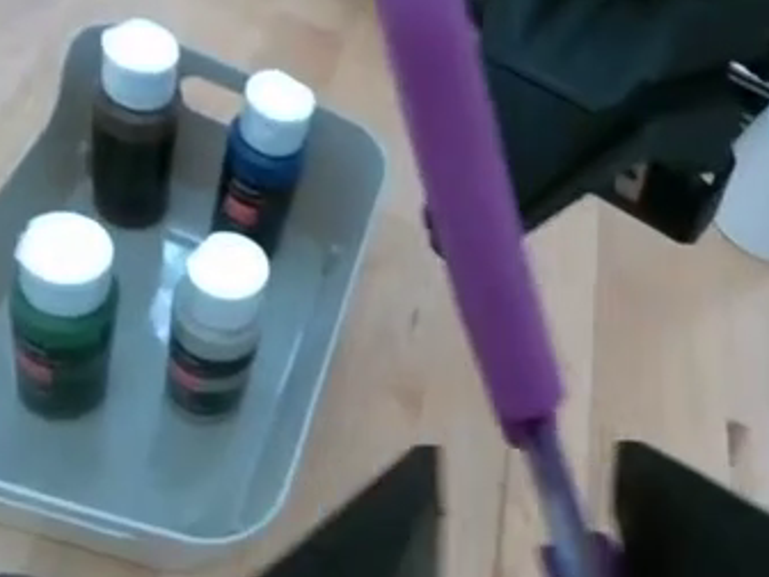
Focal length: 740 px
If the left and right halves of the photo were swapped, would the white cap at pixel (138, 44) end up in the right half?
Yes
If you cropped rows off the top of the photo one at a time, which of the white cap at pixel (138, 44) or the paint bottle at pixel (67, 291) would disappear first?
The white cap
